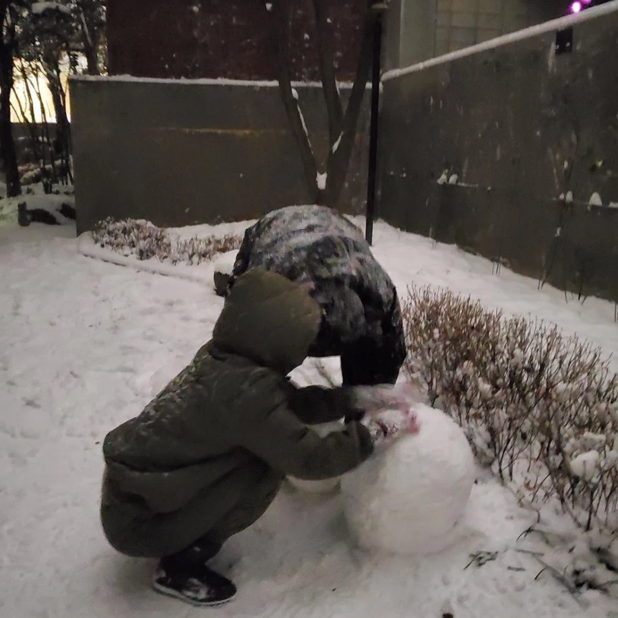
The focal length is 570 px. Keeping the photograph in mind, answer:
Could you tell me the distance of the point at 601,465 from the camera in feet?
7.46

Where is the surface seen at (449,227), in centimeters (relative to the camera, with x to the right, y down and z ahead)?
(190, -110, 775)

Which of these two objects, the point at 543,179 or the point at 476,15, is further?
the point at 476,15

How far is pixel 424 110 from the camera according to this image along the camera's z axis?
8.26m

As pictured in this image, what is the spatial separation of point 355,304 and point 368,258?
289 millimetres

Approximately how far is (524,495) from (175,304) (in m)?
3.95

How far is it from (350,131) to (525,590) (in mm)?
6932

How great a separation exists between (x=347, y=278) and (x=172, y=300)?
3867 millimetres

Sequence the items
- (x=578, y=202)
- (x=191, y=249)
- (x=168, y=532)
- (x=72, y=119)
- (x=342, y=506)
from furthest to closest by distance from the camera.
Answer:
(x=72, y=119), (x=191, y=249), (x=578, y=202), (x=342, y=506), (x=168, y=532)

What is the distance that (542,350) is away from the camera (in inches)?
132

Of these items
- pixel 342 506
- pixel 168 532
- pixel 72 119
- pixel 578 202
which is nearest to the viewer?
pixel 168 532

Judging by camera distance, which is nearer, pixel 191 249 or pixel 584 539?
pixel 584 539

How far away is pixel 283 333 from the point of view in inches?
71.6

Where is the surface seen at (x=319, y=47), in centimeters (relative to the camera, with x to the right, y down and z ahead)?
(16, -377, 822)

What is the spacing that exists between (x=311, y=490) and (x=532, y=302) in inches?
135

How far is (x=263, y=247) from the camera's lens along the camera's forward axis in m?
2.46

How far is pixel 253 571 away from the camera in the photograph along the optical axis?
87.9 inches

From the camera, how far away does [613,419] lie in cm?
258

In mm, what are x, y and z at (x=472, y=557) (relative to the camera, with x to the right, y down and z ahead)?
(621, 945, 2206)

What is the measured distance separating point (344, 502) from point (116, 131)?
867 cm

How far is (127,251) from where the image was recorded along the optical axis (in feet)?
26.2

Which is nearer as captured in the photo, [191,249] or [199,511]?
[199,511]

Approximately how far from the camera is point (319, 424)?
6.84 ft
